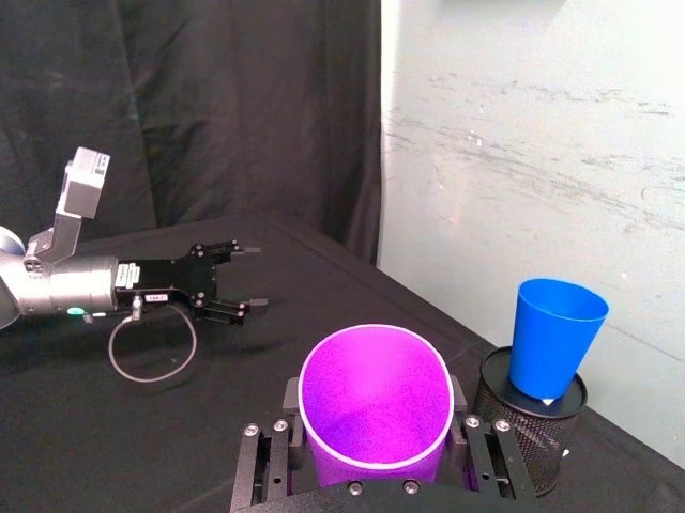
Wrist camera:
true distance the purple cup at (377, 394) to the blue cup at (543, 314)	18 cm
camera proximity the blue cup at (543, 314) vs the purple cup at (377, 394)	the purple cup
